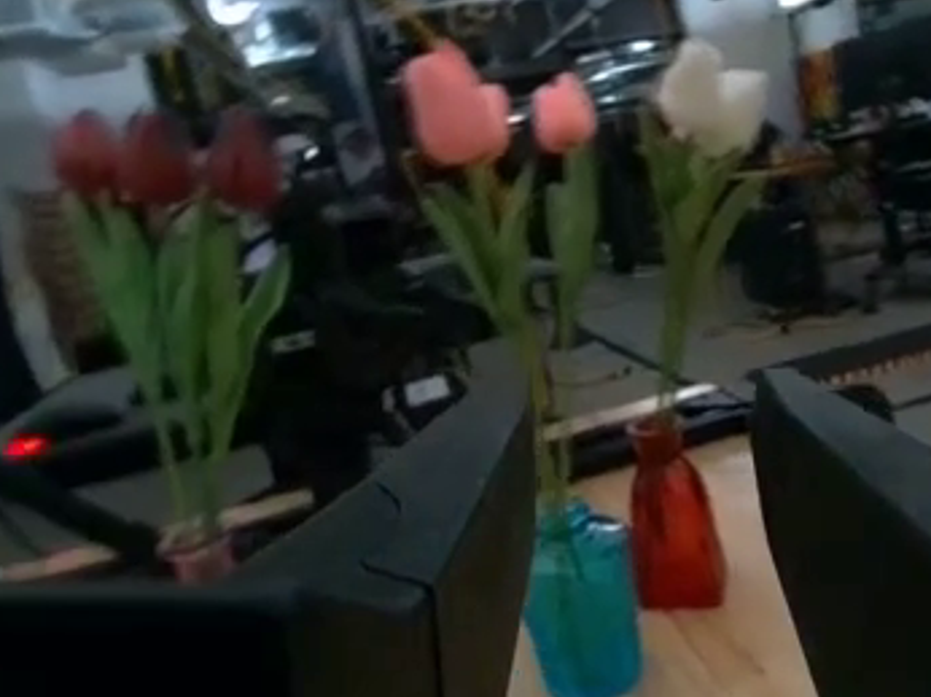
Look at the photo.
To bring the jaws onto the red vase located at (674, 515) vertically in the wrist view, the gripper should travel 0.273 m down.
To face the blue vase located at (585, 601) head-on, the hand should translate 0.004 m to the left and 0.263 m down.
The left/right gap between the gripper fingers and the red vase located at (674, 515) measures 0.051 m to the right.
